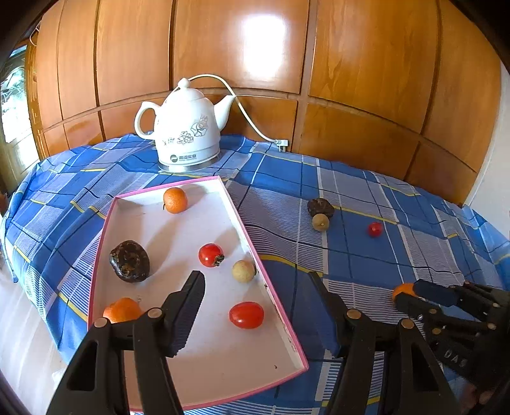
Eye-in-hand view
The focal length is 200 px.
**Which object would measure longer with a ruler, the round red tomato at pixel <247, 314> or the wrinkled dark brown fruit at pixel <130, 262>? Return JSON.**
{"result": "wrinkled dark brown fruit"}

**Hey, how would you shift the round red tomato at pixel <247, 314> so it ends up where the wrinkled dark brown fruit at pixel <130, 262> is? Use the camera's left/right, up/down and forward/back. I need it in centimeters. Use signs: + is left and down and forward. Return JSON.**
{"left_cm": 12.9, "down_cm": -3.7, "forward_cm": 2.2}

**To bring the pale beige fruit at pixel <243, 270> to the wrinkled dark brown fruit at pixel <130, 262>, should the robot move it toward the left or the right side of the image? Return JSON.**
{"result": "left"}

